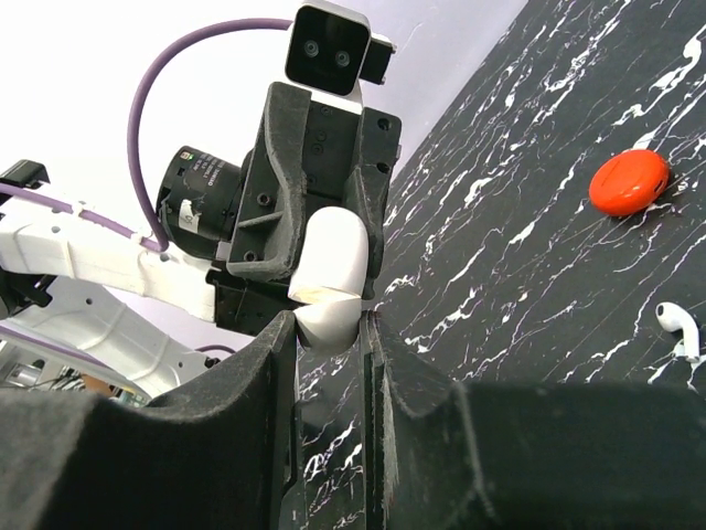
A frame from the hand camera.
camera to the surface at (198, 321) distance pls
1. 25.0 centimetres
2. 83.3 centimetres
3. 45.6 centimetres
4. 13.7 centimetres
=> 2
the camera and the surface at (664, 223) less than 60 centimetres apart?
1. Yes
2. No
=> 1
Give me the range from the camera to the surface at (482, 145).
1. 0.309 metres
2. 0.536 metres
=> 2
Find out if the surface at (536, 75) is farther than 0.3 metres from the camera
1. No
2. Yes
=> 2
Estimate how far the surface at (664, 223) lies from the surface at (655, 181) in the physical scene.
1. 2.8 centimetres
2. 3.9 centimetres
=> 1
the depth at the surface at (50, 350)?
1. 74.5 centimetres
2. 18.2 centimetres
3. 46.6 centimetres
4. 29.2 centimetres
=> 3
